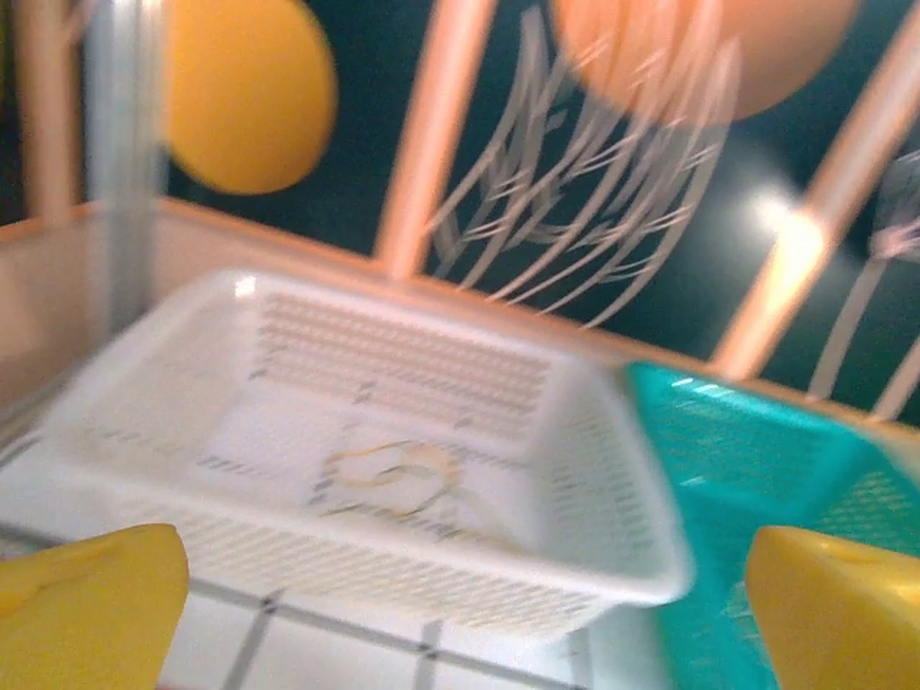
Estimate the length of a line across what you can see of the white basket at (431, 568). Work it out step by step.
True size ~ 35.1 cm
Edge pixels: (70, 388), (683, 541)
Size in pixels = sqrt((683 - 70)**2 + (541 - 388)**2) = 632 px
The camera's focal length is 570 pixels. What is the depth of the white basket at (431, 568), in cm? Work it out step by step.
Distance from the camera = focal length * true size / size in pixels = 570 * 35.1 / 632 = 31.7 cm
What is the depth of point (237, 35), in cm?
47.5
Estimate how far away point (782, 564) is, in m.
0.085
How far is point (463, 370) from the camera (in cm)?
51.2
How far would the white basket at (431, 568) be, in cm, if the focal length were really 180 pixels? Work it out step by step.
Distance from the camera = focal length * true size / size in pixels = 180 * 35.1 / 632 = 10.0 cm
